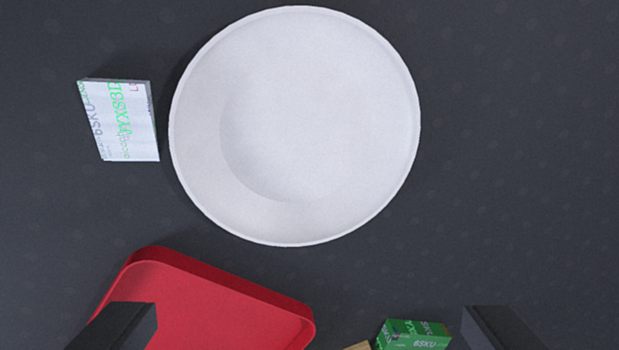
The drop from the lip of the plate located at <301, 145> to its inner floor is 3 cm.
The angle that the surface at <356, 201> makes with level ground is 31 degrees.
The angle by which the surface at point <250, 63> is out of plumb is 65 degrees.
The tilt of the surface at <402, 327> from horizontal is 90 degrees.
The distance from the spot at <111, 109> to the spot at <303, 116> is 20 cm.
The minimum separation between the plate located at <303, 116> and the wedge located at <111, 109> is 3 cm.
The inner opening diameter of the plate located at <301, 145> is 26 cm.
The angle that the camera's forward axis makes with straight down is 28 degrees.
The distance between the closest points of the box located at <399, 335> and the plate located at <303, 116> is 22 cm.
